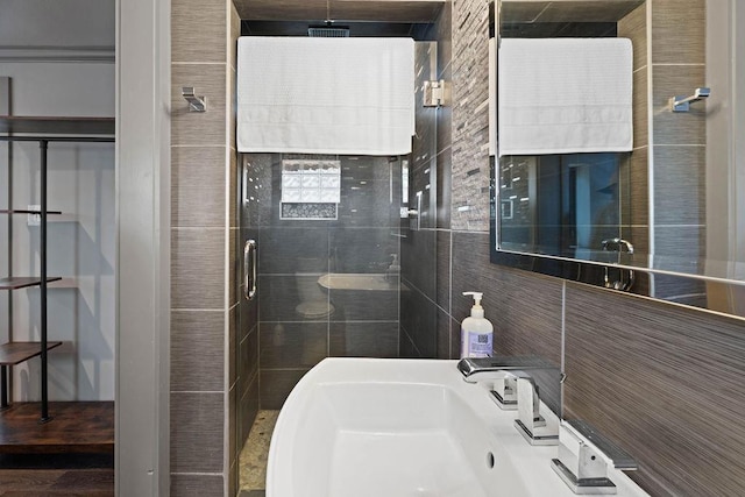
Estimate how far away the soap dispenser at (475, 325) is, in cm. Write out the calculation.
Opposite edges: (476, 291), (476, 358)
True size ~ 15.3 cm
Size in pixels = 358 - 291 = 67 px
Focal length ~ 390 px
Depth = focal length * true size / size in pixels = 390 * 15.3 / 67 = 89.1 cm
